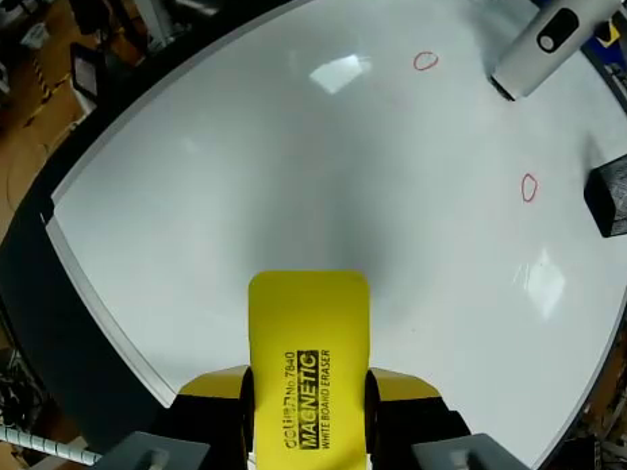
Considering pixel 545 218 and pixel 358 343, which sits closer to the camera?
pixel 358 343

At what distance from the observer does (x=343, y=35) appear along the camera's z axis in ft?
0.767

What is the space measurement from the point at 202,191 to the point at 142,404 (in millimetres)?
177

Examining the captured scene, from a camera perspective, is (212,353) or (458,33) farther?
(458,33)

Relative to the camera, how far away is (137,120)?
20.6cm

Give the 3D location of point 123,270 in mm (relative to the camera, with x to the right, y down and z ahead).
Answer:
(-147, 26, 184)

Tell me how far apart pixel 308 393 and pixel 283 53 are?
0.264m

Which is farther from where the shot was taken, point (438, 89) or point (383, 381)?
point (438, 89)

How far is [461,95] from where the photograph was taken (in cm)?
23.0

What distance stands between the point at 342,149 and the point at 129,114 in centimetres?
19.9

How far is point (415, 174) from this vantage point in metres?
0.210

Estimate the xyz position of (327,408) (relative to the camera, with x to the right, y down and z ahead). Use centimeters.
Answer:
(0.5, 6.3, 9.1)

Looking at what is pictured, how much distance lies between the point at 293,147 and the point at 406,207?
95 mm

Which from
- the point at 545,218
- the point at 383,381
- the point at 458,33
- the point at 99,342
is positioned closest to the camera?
the point at 383,381

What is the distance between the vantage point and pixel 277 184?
0.664ft

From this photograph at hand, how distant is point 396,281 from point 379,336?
0.136 feet

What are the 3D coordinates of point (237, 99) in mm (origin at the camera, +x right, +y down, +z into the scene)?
(-63, -114, 214)

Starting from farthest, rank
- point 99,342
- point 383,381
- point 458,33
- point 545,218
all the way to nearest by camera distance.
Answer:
point 458,33 → point 545,218 → point 99,342 → point 383,381

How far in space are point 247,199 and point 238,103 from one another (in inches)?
3.39

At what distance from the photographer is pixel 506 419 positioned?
17.9 centimetres

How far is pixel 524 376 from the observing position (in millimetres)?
187

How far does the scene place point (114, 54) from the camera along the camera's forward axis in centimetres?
71.3

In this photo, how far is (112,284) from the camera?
0.595ft
